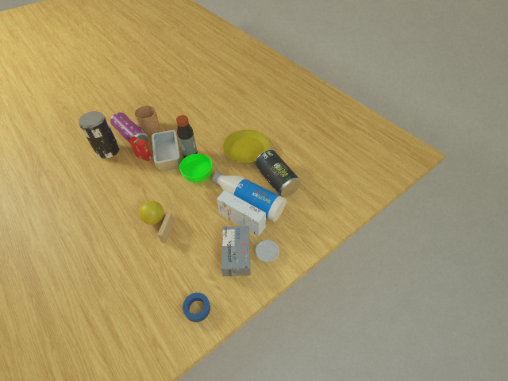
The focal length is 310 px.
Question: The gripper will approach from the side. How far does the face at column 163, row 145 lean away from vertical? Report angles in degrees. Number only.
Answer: 90

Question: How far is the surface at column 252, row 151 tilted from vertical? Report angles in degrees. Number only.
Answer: 90

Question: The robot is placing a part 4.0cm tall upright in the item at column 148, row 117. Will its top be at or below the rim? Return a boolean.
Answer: True

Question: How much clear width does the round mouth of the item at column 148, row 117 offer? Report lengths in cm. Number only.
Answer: 6.0

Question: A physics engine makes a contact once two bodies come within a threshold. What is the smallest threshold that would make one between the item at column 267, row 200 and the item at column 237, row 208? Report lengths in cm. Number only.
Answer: 1.1

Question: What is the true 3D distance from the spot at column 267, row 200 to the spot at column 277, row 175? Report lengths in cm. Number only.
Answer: 8.1

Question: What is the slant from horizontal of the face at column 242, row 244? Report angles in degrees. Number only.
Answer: 0

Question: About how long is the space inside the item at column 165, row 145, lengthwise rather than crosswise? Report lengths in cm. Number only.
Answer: 11.1

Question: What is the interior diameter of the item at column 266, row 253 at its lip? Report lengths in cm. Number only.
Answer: 5.0

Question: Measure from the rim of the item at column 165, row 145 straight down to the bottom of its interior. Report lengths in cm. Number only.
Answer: 2.9

